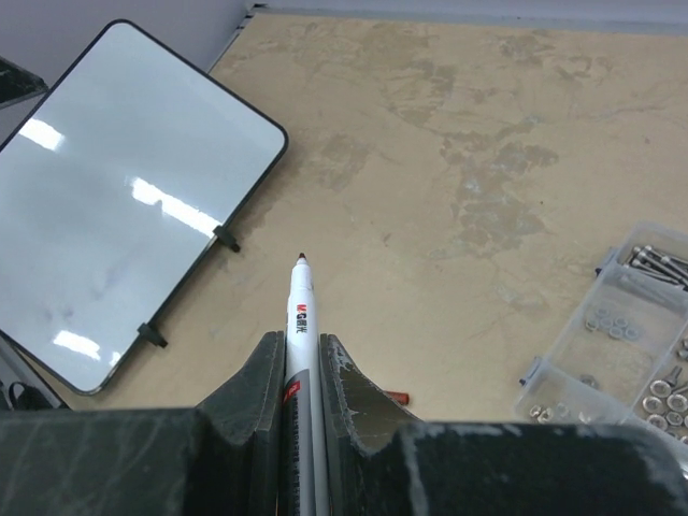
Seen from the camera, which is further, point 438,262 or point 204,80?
point 204,80

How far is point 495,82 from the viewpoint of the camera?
57.9cm

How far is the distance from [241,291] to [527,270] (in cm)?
31.9

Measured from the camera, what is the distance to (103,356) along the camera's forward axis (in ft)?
1.77

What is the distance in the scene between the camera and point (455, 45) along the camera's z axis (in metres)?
0.63

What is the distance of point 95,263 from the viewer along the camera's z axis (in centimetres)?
55.4

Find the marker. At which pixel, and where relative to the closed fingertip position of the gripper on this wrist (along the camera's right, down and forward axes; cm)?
[300, 312], offset (-0.1, -1.1, -0.3)

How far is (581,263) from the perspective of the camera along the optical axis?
17.43 inches

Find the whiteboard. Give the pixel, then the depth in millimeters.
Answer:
(94, 205), 565 millimeters

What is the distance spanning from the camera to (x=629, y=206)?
0.45 meters

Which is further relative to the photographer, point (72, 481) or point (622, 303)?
point (622, 303)

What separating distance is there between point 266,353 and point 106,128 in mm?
579

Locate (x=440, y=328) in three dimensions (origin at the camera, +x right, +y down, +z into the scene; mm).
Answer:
(92, 68, 458)

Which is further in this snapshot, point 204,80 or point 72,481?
point 204,80

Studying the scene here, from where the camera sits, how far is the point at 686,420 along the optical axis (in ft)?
1.17

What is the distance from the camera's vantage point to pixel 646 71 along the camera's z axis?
1.689 feet

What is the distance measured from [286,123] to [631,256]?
464 mm

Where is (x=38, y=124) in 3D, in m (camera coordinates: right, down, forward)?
(-0.394, -0.173, 0.571)

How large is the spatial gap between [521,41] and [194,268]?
49.5 cm
